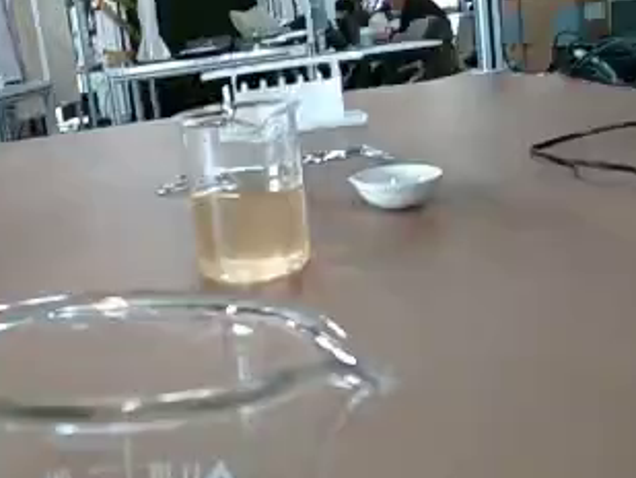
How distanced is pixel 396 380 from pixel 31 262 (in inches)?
13.80

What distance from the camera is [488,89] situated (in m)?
1.35

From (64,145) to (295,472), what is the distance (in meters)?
1.33

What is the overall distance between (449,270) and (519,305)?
65 mm

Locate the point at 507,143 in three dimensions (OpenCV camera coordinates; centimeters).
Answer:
(18.7, -9.7, 83.5)

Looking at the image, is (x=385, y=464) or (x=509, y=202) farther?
(x=509, y=202)

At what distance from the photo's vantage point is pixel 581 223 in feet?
1.72

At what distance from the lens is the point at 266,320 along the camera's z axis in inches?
7.29

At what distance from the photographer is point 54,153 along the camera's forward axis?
1.27 meters

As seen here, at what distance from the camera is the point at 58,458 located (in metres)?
0.10

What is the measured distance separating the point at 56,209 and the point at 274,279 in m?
0.38

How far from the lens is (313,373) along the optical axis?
141 mm

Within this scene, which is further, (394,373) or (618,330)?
(618,330)

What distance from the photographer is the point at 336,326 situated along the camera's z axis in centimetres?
39.0

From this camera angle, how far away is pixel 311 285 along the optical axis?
45.6 cm

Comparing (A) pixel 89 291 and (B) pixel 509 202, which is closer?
(A) pixel 89 291

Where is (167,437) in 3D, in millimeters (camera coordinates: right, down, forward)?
(-20, 27, 107)
